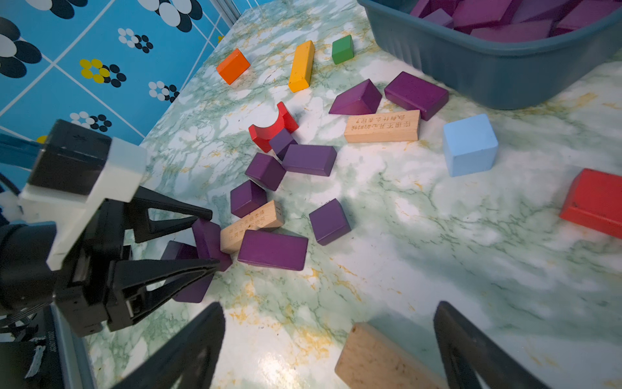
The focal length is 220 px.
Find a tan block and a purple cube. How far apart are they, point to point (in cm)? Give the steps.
Tan block: pixel (264, 218), depth ≈ 22.9 cm
Purple cube: pixel (409, 91), depth ≈ 22.4 cm
Gap across the image ≈ 19.3 cm
Depth gap = 22.9 − 22.4 = 0.5 cm
Straight-line distance = √(gap across the image² + depth gap²) = √(19.3² + 0.5²) = 19.3 cm
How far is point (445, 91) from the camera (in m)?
0.206
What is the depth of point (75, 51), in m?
0.445
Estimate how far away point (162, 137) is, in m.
0.468
